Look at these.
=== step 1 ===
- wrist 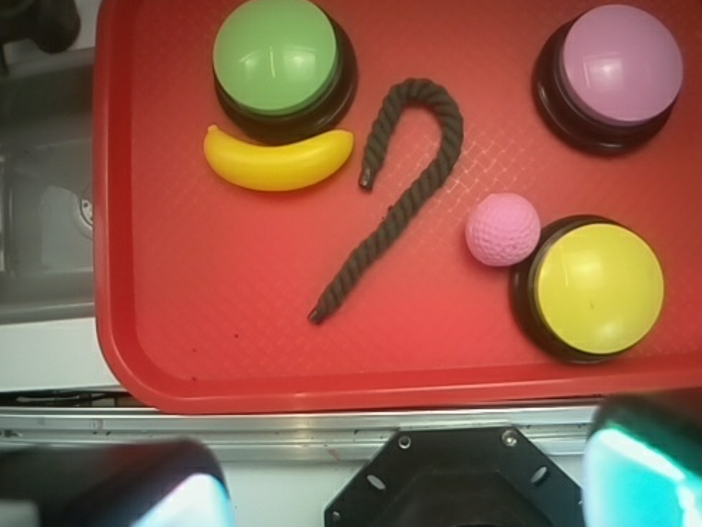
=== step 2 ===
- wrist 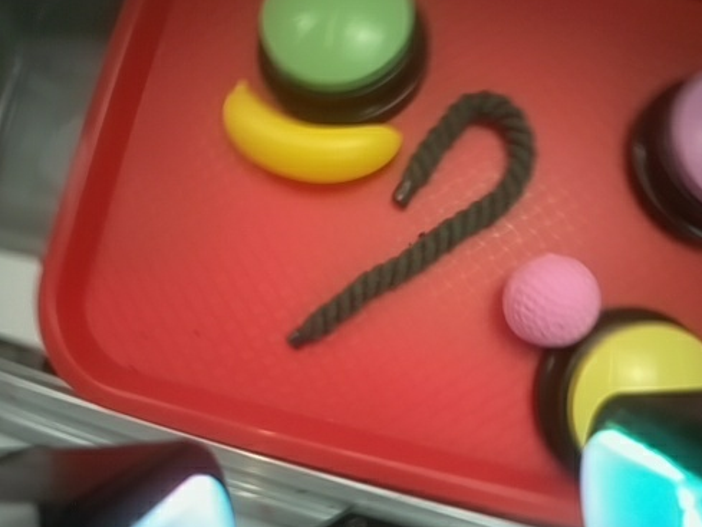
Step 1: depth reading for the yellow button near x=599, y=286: 25.3 centimetres
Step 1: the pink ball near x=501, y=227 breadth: 4.3 centimetres
